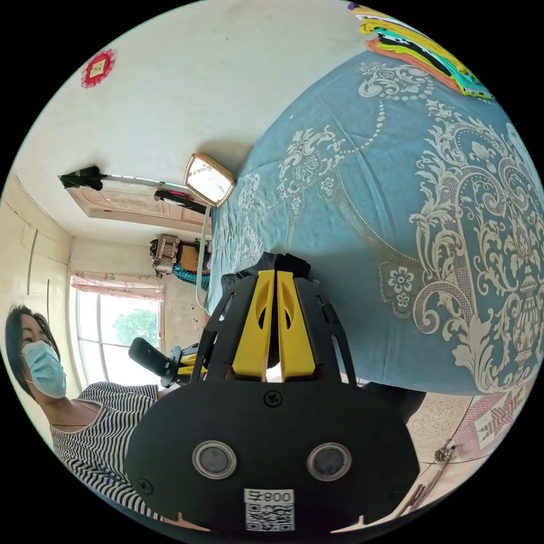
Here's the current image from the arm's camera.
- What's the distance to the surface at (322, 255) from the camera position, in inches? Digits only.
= 13
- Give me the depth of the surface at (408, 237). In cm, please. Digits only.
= 18
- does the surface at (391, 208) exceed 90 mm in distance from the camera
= Yes.
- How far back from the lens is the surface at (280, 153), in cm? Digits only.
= 50
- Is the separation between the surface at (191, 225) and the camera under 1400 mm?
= No.
